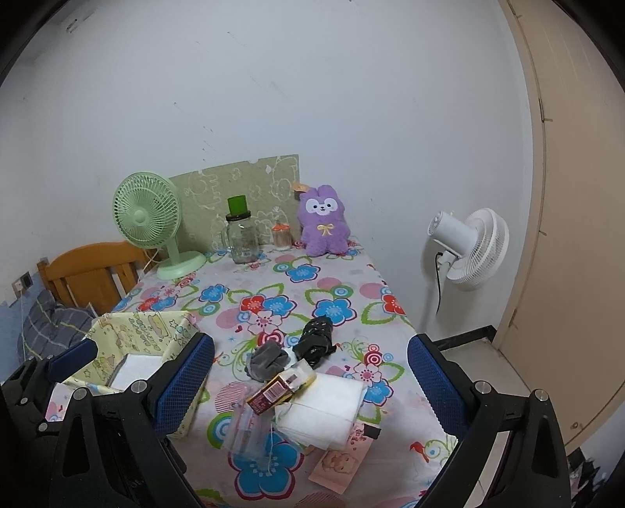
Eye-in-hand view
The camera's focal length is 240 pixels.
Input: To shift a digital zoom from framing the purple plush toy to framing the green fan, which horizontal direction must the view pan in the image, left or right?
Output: left
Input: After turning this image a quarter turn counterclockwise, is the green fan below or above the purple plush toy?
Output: below
